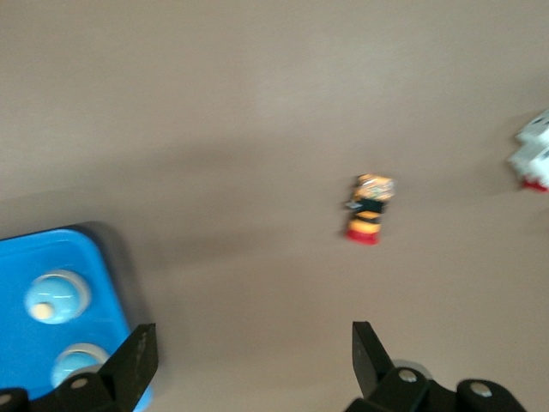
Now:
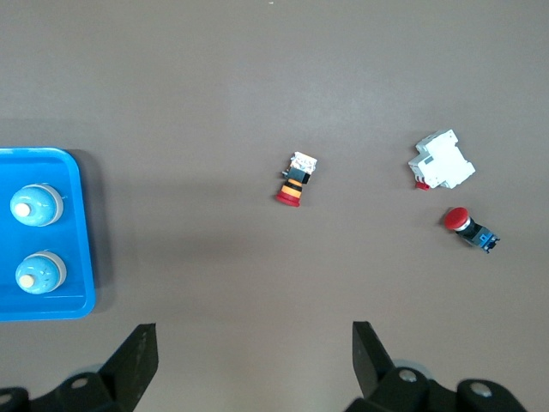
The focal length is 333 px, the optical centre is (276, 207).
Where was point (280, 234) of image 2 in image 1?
[355, 275]
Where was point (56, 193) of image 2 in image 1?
[77, 277]
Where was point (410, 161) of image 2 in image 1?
[511, 157]
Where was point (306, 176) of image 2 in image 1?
[379, 204]
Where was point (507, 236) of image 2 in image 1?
out of view
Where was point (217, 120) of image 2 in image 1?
[253, 152]
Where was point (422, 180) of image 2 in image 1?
[535, 180]
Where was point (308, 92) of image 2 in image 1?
[366, 93]
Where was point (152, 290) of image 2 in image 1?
[212, 363]
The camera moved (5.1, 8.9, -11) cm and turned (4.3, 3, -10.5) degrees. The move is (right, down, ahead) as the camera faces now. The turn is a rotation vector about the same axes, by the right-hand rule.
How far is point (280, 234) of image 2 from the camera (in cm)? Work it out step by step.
In image 1: (355, 275)
Lens distortion: small
With the camera's turn undone = (355, 275) rotated by (-4.3, -3, 10.5) degrees = (322, 312)
Shift in y = 312 - 234 = 78 px
Pixels from centre = 312 - 207 = 105 px
Depth = (focal length * move down - pixels from centre * move ahead) / shift = (333 * 8.9 - 105 * (-11)) / 78 = (2963.7 - (-1155)) / 78 = 4118.7 / 78 = 52.8 cm
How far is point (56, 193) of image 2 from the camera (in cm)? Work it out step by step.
In image 1: (77, 277)
Lens distortion: small
With the camera's turn undone = (77, 277) rotated by (-4.3, -3, 10.5) degrees = (37, 265)
Shift in y = 265 - 193 = 72 px
Pixels from centre = 265 - 207 = 58 px
Depth = (focal length * move down - pixels from centre * move ahead) / shift = (333 * 8.9 - 58 * (-11)) / 72 = (2963.7 - (-638)) / 72 = 3601.7 / 72 = 50.0 cm
